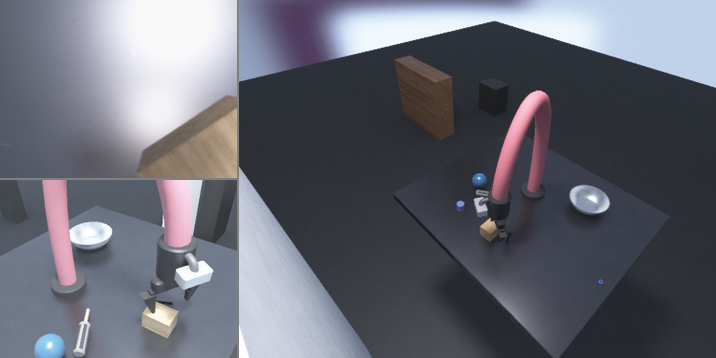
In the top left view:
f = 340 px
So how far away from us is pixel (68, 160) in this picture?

15.3 centimetres

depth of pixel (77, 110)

15.2 centimetres

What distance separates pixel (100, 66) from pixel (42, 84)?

2.7 centimetres

